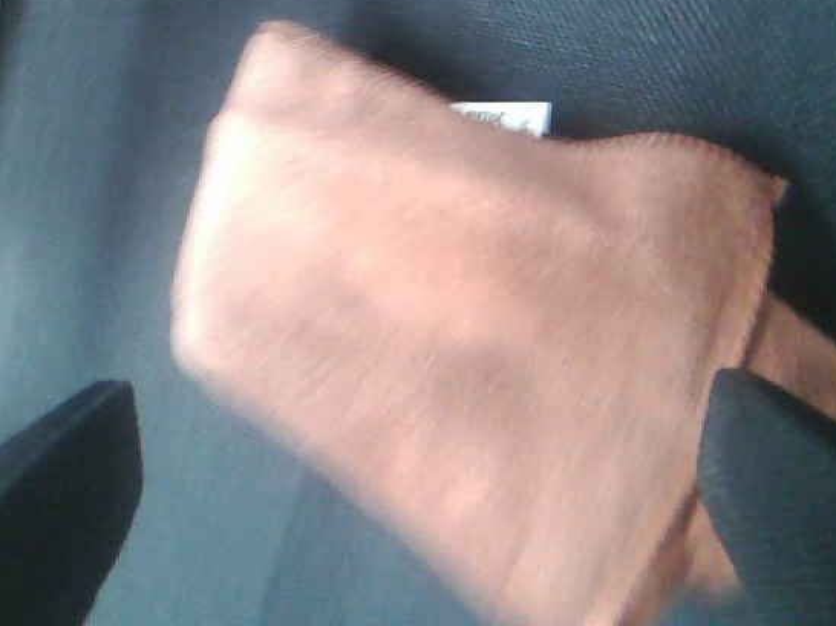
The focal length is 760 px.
The distance from the gripper fingertips to the small white tag is what (centimeters)?

Distance from the fingertips to the small white tag: 11.8 centimetres.

